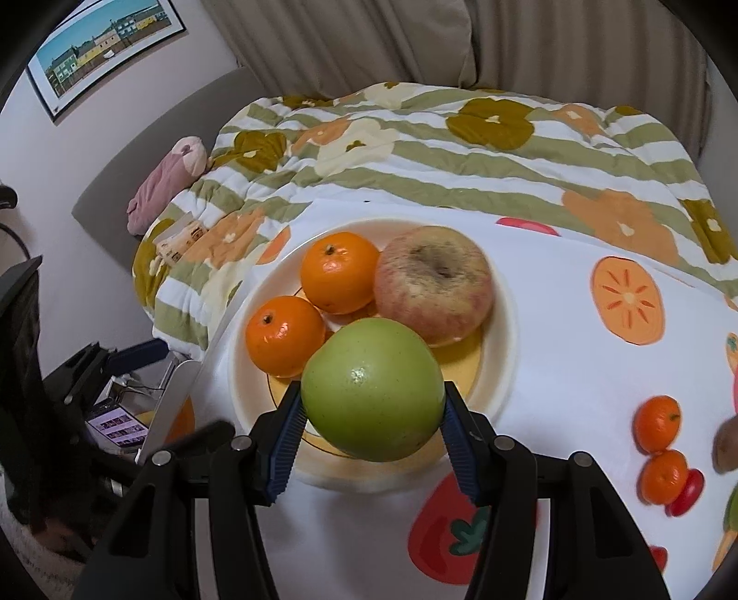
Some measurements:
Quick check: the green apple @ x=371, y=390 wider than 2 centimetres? yep
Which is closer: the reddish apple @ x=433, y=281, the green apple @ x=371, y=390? the green apple
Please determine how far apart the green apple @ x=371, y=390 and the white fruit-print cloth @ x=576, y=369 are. 15.2 centimetres
